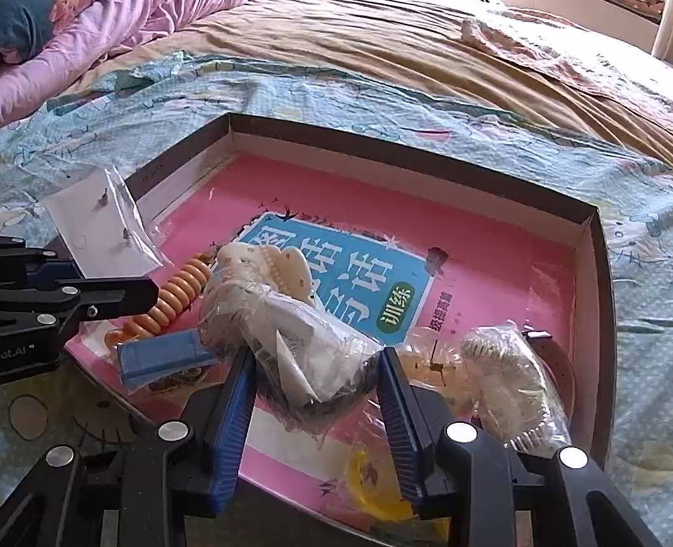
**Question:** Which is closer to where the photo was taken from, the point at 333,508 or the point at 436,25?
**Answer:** The point at 333,508.

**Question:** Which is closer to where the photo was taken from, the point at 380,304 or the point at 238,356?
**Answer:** The point at 238,356.

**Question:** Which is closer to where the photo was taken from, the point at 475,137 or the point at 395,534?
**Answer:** The point at 395,534.

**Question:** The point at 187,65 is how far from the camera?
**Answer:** About 53.2 cm.

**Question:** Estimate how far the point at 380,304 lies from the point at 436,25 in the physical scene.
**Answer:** About 83.8 cm.

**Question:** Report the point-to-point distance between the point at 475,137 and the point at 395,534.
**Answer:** About 34.4 cm.

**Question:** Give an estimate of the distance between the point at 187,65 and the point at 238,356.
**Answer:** About 59.4 cm.

